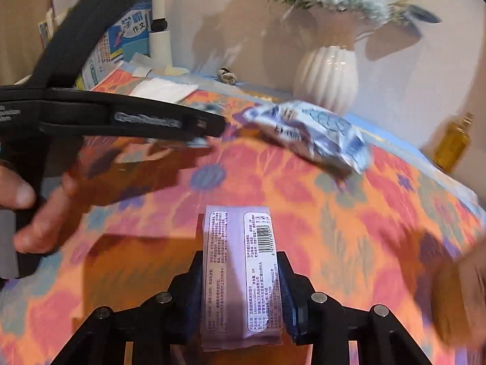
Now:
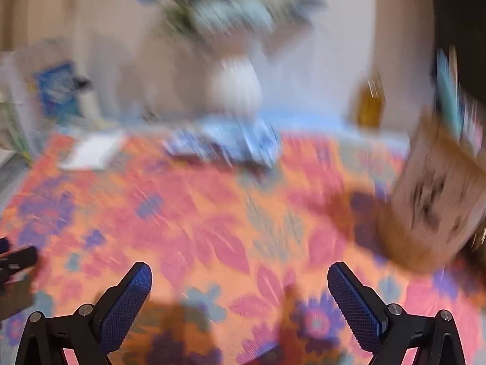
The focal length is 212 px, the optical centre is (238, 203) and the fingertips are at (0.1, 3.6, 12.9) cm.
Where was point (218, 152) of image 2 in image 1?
[303, 135]
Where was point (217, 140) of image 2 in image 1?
[305, 121]
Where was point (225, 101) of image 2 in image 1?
[318, 83]
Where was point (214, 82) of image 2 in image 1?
[308, 59]
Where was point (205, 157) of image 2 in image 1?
[285, 135]
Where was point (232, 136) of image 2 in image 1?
[323, 124]
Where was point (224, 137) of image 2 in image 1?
[314, 120]
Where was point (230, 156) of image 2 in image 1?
[315, 145]
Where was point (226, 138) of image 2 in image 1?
[316, 123]
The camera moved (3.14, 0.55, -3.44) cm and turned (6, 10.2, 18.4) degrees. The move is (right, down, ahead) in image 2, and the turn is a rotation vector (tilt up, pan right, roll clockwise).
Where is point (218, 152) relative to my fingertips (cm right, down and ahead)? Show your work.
Same point in image 1: (303, 135)
Lens distortion: too large to triangulate
Estimated depth ≈ 23.4 cm
Right of the camera = (x − centre x) × depth / focal length = (218 − 238) × 23.4 / 212 = -2.2 cm
Down from the camera = (y − centre y) × depth / focal length = (152 − 203) × 23.4 / 212 = -5.6 cm
From the fingertips = (right, down, depth) − fingertips = (-2.2, -5.6, 23.4) − (0.1, 3.6, 12.9) = (-2.3, -9.2, 10.5) cm
Between the fingers? no
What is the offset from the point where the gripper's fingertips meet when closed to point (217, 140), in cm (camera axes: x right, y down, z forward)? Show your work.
Same point in image 1: (305, 121)
Lens distortion: too large to triangulate
Estimated depth ≈ 22.9 cm
Right of the camera ≈ -2.4 cm
Down from the camera ≈ -7.0 cm
From the fingertips = (right, down, depth) − fingertips = (-2.4, -7.0, 22.9) − (0.1, 3.6, 12.9) = (-2.5, -10.6, 10.0) cm
Between the fingers? no
